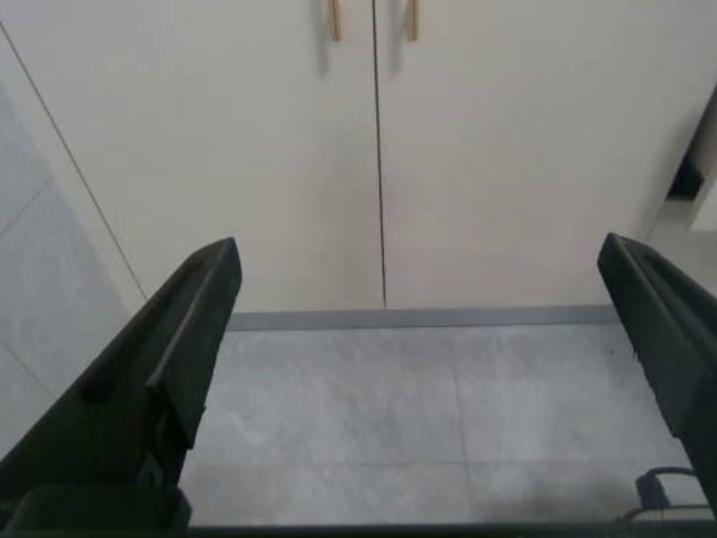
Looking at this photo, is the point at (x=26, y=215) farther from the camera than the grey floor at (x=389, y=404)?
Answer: No
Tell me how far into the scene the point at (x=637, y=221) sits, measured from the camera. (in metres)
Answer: 0.727 metres
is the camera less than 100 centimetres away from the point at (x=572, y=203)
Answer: Yes
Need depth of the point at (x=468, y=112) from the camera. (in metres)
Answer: 0.621 metres
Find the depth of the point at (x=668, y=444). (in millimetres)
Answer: 766 millimetres
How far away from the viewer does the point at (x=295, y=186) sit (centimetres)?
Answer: 71.2 centimetres
